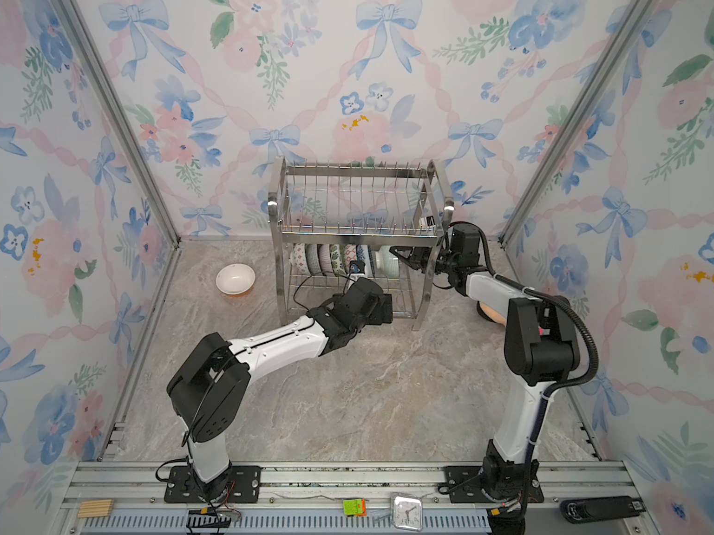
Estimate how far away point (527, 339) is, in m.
0.554
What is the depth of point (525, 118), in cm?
93.6
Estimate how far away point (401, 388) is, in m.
0.894
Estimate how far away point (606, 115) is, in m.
0.841
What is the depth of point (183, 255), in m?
1.205
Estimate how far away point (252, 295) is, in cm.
108.1
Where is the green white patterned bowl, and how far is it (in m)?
(300, 266), 1.025 m
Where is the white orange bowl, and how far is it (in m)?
(238, 280), 1.084 m
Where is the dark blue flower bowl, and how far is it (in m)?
(313, 259), 1.022 m
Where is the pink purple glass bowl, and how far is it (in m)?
(326, 267), 1.025 m
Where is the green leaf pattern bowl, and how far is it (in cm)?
(336, 255), 101.9 cm
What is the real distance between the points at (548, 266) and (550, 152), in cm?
33.3
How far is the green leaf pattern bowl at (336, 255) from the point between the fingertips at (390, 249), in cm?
16.3
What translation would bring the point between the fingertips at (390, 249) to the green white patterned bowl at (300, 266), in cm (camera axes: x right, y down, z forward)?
-25.3, 4.4, 7.4
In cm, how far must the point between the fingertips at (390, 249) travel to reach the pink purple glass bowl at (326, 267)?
19.6
